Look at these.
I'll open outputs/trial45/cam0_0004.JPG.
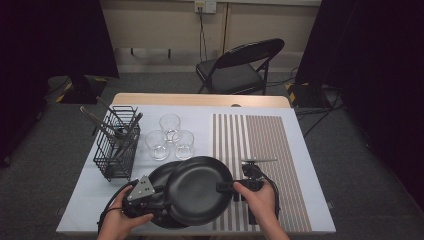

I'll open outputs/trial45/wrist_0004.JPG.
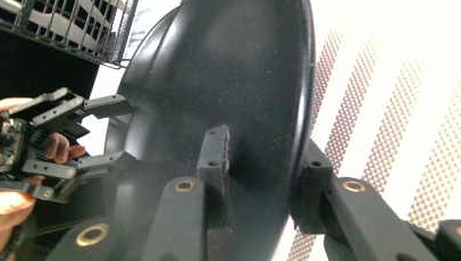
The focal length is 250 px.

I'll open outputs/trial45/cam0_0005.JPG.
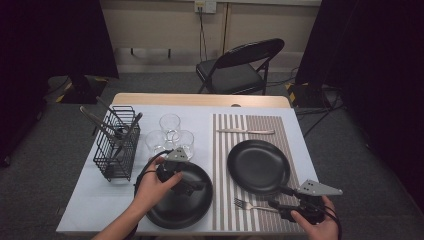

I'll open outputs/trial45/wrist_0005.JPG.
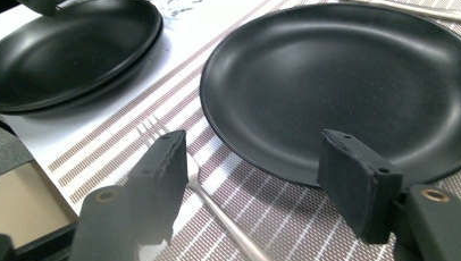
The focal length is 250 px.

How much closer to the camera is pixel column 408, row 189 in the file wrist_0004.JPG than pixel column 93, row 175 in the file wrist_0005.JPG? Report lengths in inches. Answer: 3.5
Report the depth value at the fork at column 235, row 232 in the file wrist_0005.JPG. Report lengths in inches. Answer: 6.0
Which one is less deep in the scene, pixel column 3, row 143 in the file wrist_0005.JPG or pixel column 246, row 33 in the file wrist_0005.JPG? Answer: pixel column 246, row 33 in the file wrist_0005.JPG
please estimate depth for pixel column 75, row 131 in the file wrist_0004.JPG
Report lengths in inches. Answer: 9.9
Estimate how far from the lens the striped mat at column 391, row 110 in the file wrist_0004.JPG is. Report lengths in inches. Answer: 4.7
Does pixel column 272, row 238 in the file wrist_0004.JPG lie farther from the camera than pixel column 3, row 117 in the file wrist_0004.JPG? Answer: no
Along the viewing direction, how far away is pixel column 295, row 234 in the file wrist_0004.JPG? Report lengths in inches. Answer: 5.6
